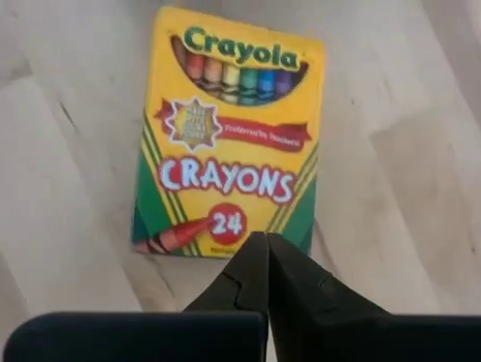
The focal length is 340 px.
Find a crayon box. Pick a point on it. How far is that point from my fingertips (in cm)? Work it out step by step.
Where the fingertips would meet: pixel (272, 244), depth ≈ 10.9 cm
Crayon box: pixel (231, 139), depth ≈ 12.3 cm
Ahead = object depth - fingertip depth = 12.3 - 10.9 = 1.4 cm
Right of the fingertips ≈ -1.3 cm
Down from the fingertips ≈ -3.6 cm
Distance = sqrt(ahead^2 + right^2 + down^2) = sqrt(1.4^2 + (-1.3)^2 + (-3.6)^2) = 4.1 cm
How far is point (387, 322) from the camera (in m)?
0.037
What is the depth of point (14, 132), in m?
0.141
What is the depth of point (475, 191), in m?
0.186
